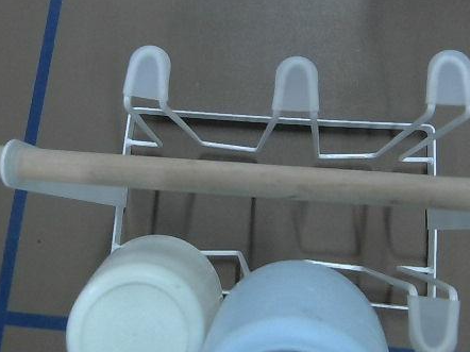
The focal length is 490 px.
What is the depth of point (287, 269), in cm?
17.6
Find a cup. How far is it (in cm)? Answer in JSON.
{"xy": [297, 334], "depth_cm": 13.6}
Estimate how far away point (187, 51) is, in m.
0.392
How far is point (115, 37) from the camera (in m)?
0.396
